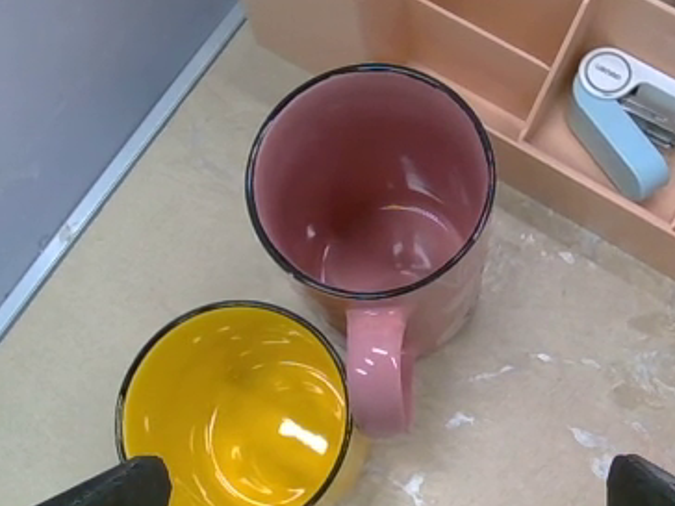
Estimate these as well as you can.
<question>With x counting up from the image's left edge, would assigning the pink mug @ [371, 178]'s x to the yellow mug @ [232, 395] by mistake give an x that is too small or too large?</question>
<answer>too large</answer>
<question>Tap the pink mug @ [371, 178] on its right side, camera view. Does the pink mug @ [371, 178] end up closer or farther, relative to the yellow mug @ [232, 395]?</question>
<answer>closer</answer>
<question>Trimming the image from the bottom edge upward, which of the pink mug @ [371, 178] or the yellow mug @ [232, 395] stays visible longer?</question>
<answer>the pink mug</answer>
